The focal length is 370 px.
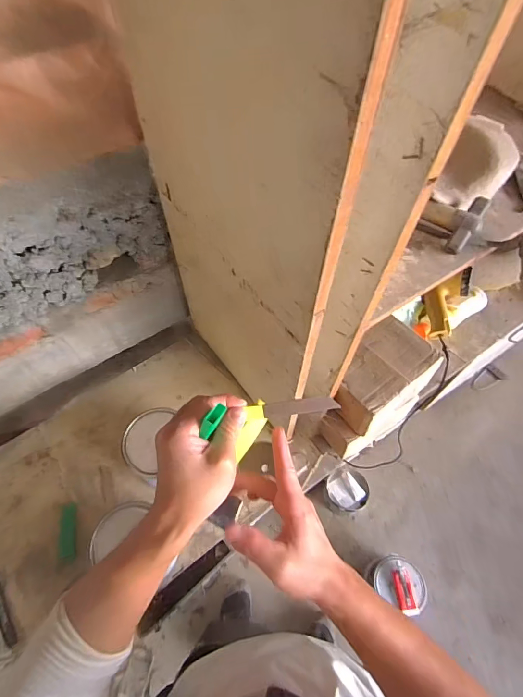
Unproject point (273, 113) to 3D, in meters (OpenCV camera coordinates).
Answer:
(0.009, -0.172, 0.274)

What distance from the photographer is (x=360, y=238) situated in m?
0.368

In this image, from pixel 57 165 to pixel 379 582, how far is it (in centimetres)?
128.4

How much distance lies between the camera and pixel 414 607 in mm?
1069

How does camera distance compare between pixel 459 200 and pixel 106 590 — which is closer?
pixel 106 590

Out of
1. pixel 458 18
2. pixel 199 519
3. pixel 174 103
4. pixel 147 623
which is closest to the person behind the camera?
pixel 458 18

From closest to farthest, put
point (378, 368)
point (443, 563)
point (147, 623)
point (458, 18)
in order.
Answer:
point (458, 18), point (378, 368), point (147, 623), point (443, 563)

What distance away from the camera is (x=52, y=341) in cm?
73.4

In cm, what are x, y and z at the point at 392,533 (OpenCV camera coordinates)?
(45.9, 65.0, 131.7)

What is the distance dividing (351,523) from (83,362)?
1058 millimetres

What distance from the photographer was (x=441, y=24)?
220 millimetres

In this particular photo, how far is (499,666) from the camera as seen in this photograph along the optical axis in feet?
3.621

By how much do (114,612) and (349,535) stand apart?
1182 mm

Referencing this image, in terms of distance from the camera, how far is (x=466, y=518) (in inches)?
51.66

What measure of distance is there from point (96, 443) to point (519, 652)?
1.366 metres

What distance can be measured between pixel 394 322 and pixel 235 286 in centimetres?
32.7

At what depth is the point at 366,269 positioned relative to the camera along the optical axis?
1.260ft

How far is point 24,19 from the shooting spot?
1.353ft

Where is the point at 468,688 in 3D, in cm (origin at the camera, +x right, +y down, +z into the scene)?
(17.4, 28.5, 31.6)

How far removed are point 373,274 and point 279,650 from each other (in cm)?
45.8

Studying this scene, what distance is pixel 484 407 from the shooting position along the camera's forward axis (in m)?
1.537

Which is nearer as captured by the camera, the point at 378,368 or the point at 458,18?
the point at 458,18

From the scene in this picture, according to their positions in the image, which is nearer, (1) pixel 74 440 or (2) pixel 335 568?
(2) pixel 335 568
